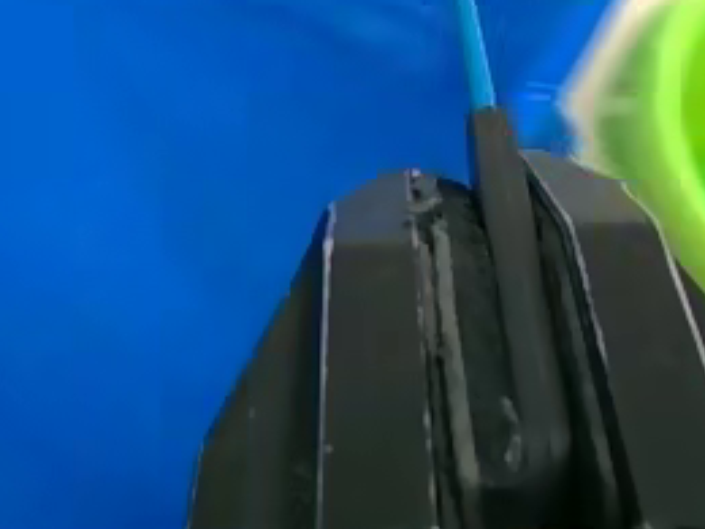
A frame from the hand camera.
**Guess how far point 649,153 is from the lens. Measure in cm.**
19.3

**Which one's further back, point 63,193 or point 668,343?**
point 63,193

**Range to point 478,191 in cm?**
8.1

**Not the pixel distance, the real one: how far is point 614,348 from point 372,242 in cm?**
1.8

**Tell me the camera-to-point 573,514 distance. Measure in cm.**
6.4

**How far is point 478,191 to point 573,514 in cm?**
2.7

